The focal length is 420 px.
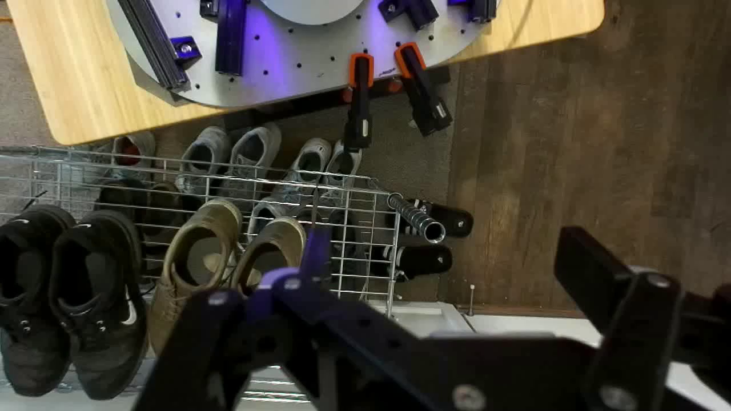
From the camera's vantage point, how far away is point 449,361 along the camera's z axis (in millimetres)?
78

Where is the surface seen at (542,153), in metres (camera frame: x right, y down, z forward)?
(0.576, -0.175, 1.378)

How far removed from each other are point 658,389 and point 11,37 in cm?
157.6

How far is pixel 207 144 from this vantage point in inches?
41.93

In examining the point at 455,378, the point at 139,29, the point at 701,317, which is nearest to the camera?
the point at 455,378

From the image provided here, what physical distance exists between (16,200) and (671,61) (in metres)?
1.87

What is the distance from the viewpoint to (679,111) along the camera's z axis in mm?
1385

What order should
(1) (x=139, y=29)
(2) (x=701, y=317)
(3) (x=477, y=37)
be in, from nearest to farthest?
(2) (x=701, y=317) → (1) (x=139, y=29) → (3) (x=477, y=37)

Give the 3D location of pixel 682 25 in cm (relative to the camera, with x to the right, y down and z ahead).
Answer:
(100.7, -58.0, 134.3)

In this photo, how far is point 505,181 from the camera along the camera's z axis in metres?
1.39

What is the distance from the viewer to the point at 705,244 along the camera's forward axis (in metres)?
1.47

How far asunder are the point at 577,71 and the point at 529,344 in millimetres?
1473

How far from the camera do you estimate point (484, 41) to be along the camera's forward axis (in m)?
0.48

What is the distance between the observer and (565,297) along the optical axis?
147.4 centimetres

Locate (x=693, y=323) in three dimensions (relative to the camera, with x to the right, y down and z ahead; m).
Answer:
(0.087, 0.031, 0.112)

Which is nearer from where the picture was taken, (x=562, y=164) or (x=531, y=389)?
(x=531, y=389)

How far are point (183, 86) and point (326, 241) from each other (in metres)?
0.35

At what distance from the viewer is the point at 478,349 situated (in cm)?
9.3

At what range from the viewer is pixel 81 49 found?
46.7 centimetres

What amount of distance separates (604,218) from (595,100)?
39.8 cm

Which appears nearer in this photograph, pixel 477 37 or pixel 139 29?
pixel 139 29

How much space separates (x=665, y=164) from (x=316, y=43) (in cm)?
144.3

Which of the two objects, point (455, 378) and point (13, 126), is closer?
point (455, 378)
